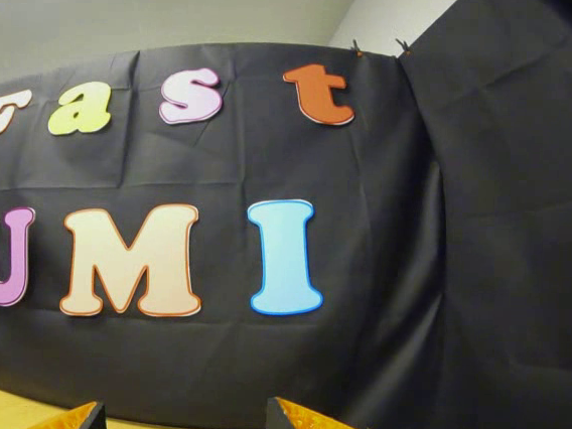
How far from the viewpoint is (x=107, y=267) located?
2.207 feet

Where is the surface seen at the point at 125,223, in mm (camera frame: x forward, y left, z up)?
(722, 392, -17)

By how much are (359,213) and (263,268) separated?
295 mm

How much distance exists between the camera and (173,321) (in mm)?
660

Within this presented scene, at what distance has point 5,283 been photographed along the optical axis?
1.928 ft

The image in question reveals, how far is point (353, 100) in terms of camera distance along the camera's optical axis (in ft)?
3.17

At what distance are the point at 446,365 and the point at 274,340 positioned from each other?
0.51 m

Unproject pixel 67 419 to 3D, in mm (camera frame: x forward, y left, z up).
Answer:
(90, 91, -104)

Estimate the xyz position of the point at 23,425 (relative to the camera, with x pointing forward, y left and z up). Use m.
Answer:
(0.398, 0.573, -0.555)

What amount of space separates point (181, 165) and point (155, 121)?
0.20m

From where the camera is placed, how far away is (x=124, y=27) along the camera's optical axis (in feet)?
5.49

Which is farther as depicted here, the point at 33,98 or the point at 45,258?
the point at 33,98

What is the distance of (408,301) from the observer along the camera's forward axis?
0.78m

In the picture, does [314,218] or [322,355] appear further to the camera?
[314,218]

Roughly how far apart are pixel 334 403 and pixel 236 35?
7.970 feet

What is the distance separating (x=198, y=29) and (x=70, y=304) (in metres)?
2.15

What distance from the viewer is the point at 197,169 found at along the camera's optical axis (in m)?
0.81

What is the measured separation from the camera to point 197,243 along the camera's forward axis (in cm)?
73.2

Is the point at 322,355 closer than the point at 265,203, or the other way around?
the point at 322,355

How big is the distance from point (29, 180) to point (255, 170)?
25.56 inches

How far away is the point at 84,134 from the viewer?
2.607 ft
